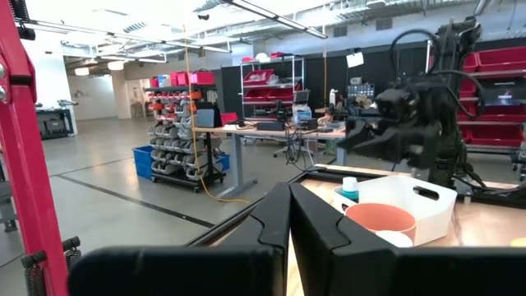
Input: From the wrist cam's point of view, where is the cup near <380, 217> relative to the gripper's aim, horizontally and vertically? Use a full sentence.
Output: For a straight-on approach to the cup near <380, 217>, shift the end effector 13.4 centimetres to the right and 13.7 centimetres down.
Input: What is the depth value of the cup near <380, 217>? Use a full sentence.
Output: Seen from the camera, the cup near <380, 217> lies at a depth of 33.2 centimetres.
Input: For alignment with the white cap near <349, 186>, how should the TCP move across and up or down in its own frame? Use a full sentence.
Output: To center the white cap near <349, 186> on the tool axis, the gripper moves 14.8 centimetres to the right and 17.9 centimetres down.
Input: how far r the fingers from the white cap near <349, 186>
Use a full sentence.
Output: Measured from the fingertips, the white cap near <349, 186> is 42.2 centimetres away.
